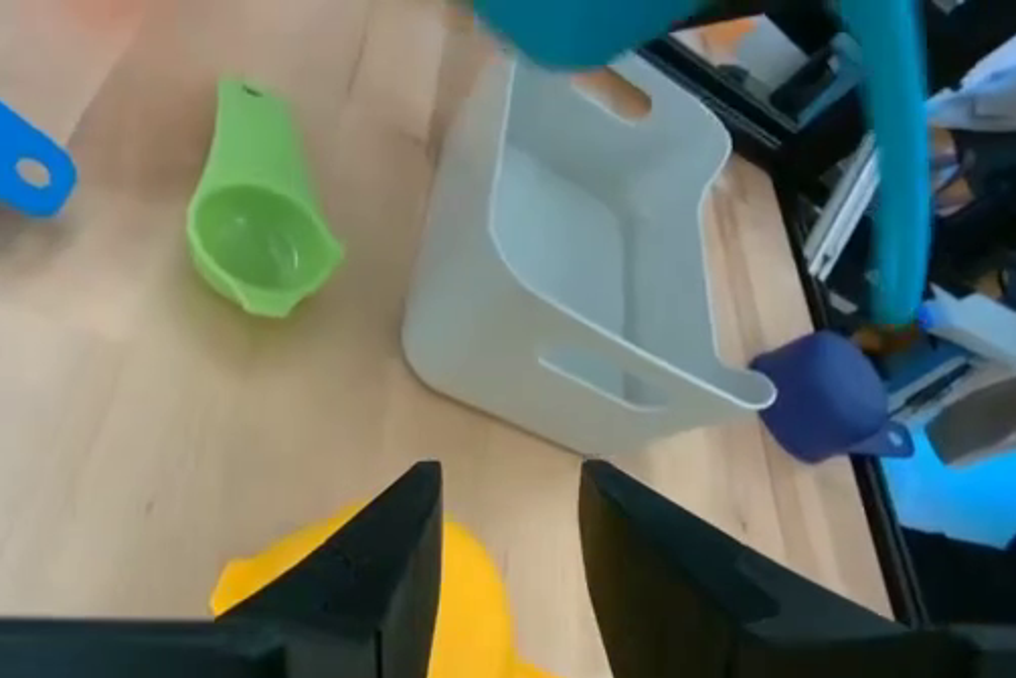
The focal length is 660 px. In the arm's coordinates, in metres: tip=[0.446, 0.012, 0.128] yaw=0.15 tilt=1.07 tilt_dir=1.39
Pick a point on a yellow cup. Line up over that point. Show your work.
Yellow cup: at (472, 620)
Going straight down, the gripper lands at: (270, 647)
Offset right in the image: about 0.045 m
Offset up in the image: about 0.003 m
Image right, in the arm's axes = (cos(yaw), sin(yaw)) = (cos(0.15), sin(0.15)) = (0.989, 0.149)
Image up, in the arm's axes = (-sin(yaw), cos(yaw)) = (-0.149, 0.989)
Move = offset right * image right + offset up * image up = 0.045 * (0.989, 0.149) + 0.003 * (-0.149, 0.989) = (0.044, 0.010) m
Target = tip + move = (0.446, 0.012) + (0.044, 0.010) = (0.490, 0.022) m
Length of the move = sqrt(0.044^2 + 0.010^2) = 0.045 m
Lined up before the move (within 0.02 m)? 0.045 >= 0.02, so no
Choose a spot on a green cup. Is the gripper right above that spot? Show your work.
Green cup: at (264, 241)
Going straight down, the gripper lands at: (270, 647)
Offset right in the image: about -0.031 m
Offset up in the image: about 0.143 m
Image right, in the arm's axes = (cos(yaw), sin(yaw)) = (cos(0.15), sin(0.15)) = (0.989, 0.149)
Image up, in the arm's axes = (-sin(yaw), cos(yaw)) = (-0.149, 0.989)
Move = offset right * image right + offset up * image up = -0.031 * (0.989, 0.149) + 0.143 * (-0.149, 0.989) = (-0.052, 0.137) m
Target = tip + move = (0.446, 0.012) + (-0.052, 0.137) = (0.394, 0.149) m
Length of the move = sqrt((-0.052)^2 + 0.137^2) = 0.147 m
Lined up (within 0.02 m)? 0.147 >= 0.02, so no
